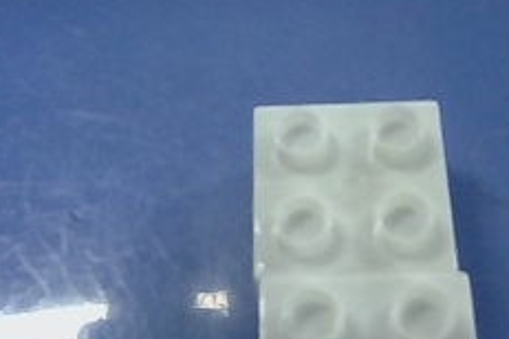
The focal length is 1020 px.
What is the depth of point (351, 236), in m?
0.164
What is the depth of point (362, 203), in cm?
16.7
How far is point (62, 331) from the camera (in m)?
0.177
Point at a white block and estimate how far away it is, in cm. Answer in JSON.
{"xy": [349, 175], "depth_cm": 17.0}
